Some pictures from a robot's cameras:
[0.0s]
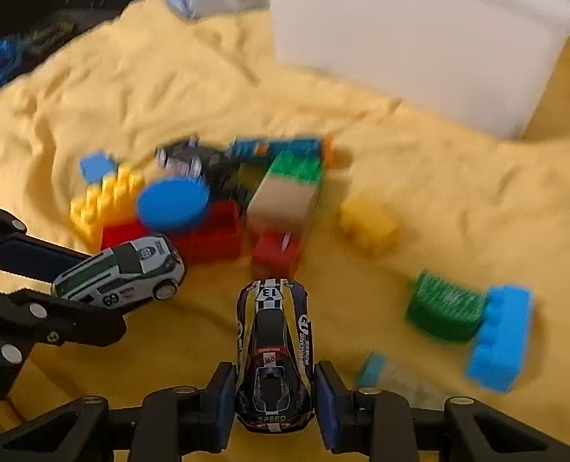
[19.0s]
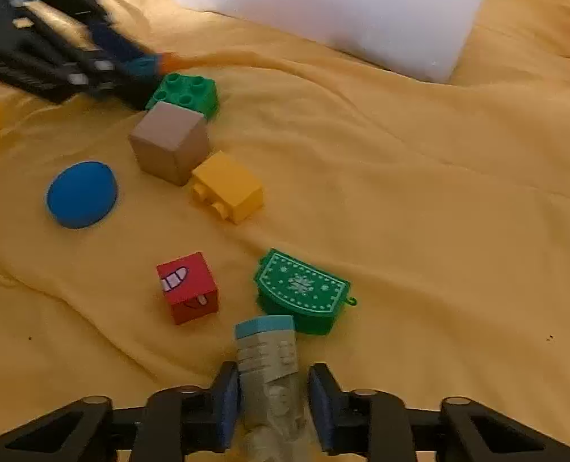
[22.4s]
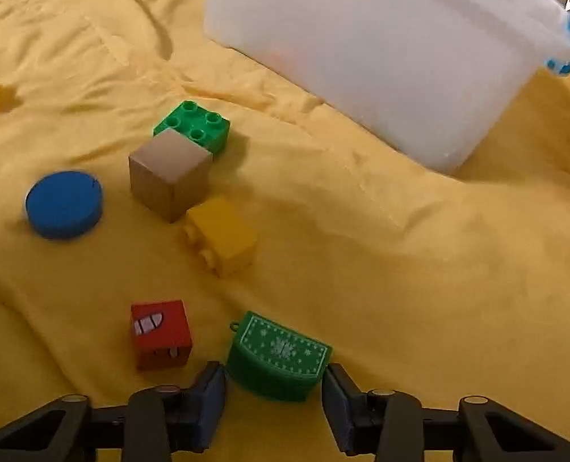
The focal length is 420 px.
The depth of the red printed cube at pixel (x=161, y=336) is 15 centimetres.
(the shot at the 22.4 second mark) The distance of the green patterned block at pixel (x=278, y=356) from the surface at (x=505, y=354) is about 13 centimetres.
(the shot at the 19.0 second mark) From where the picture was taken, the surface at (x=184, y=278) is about 17 centimetres away.
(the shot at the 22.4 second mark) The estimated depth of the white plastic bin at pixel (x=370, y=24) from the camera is 24 centimetres.
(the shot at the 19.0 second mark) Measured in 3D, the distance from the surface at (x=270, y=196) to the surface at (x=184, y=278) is 7 centimetres.
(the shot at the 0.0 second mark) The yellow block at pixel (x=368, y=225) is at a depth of 23 centimetres.
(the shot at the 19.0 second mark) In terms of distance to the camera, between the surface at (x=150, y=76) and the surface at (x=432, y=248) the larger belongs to the surface at (x=150, y=76).
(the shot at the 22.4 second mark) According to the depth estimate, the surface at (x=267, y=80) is 30 centimetres from the camera.
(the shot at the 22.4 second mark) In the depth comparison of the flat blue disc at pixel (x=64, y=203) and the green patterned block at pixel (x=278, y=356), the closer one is the green patterned block.
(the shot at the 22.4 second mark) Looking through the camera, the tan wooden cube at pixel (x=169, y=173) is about 19 centimetres away.
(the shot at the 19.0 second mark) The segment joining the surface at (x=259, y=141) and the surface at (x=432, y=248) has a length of 11 centimetres.
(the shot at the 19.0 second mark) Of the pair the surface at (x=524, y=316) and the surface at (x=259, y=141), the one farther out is the surface at (x=259, y=141).
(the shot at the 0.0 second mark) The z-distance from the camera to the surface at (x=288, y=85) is 36 centimetres.
